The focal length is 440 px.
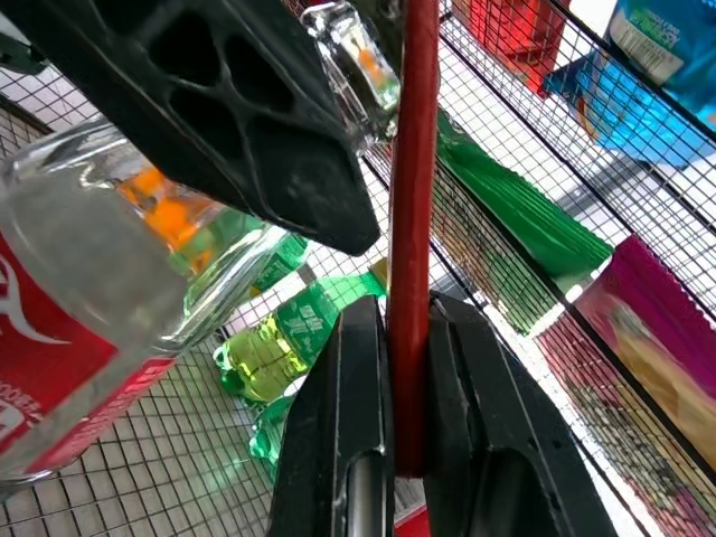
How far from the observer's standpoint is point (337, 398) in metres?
0.064

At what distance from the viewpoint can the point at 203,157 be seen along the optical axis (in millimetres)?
62

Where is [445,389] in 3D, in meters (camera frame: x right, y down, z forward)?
(0.014, 0.018, 0.066)

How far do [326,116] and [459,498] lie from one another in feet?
0.191

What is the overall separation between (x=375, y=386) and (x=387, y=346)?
10 millimetres

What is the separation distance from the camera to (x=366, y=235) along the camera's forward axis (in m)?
0.073

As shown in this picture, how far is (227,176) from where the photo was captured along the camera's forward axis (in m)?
0.062

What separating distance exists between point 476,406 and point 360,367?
0.059 ft

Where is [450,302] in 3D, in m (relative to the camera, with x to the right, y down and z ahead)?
(0.019, 0.007, 0.086)

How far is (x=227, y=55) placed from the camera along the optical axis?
0.061 metres

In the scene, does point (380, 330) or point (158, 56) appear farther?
point (380, 330)

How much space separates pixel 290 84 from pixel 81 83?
0.029m

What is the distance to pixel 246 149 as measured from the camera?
0.063 m

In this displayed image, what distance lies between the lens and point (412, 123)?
0.078 meters

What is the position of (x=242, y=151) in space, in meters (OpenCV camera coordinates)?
(-0.016, -0.017, 0.063)

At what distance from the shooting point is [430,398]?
0.225 ft

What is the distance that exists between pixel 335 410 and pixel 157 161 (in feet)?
0.148

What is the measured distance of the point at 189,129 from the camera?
60 mm

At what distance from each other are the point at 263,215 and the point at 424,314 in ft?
0.101
